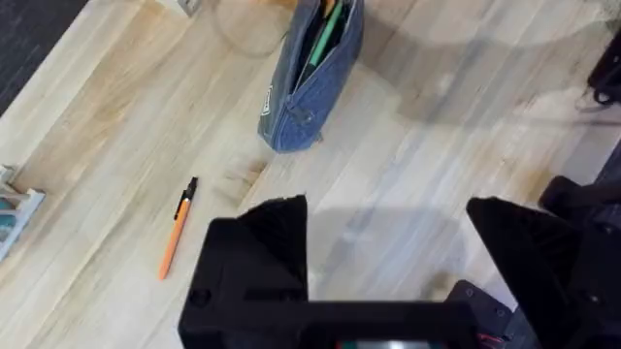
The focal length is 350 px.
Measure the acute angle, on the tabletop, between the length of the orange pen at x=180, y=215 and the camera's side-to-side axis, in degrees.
about 74 deg
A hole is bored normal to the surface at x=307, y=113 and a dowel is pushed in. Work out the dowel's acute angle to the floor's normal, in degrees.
about 73 deg
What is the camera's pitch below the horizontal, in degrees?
about 78 deg
